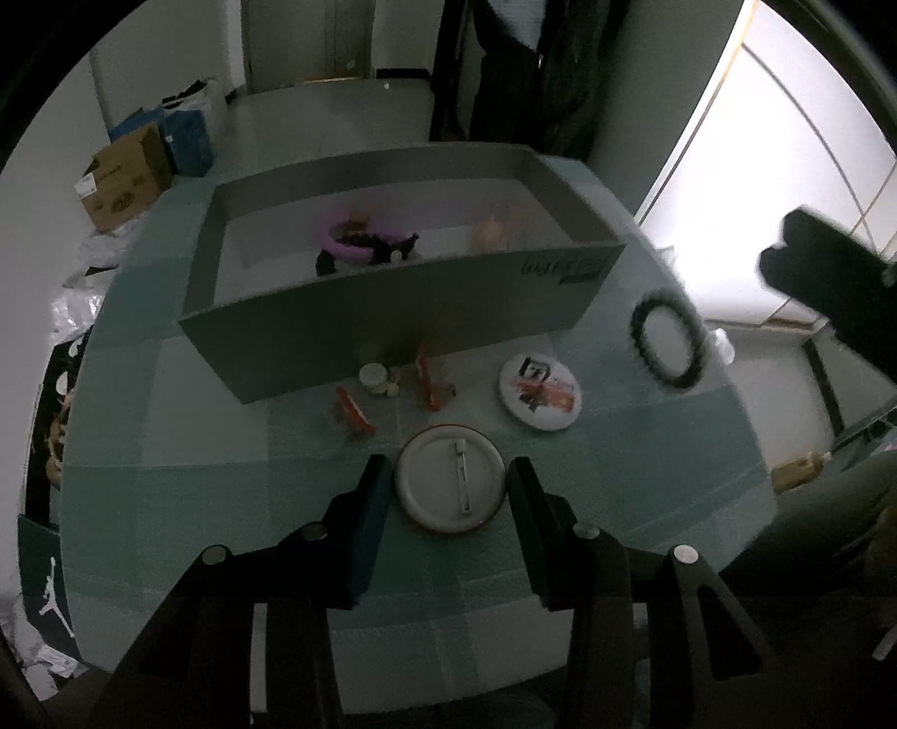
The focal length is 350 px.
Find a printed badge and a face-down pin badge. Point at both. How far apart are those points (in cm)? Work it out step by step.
Printed badge: at (540, 391), depth ≈ 15.2 cm
Face-down pin badge: at (449, 485), depth ≈ 11.6 cm
Difference in the image plane ≈ 5.2 cm
Depth difference = 15.2 - 11.6 = 3.6 cm
Total distance = √(difference in the image plane² + depth difference²) = √(5.2² + 3.6²) = 6.3 cm
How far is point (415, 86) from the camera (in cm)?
150.7
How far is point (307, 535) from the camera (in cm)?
7.3
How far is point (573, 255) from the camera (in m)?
0.126
